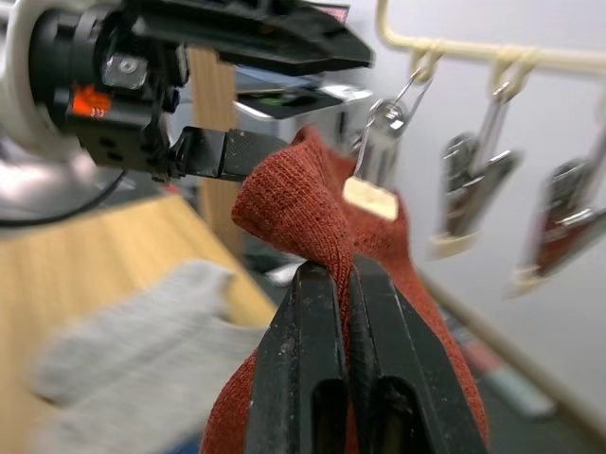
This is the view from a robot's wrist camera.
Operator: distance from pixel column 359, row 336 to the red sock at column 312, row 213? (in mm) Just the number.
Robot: 33
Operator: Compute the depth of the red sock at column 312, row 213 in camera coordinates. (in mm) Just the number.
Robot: 91
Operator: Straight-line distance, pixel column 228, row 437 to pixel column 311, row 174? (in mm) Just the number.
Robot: 68
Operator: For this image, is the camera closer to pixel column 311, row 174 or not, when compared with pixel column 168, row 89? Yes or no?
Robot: yes
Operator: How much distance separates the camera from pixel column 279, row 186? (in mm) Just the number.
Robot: 94
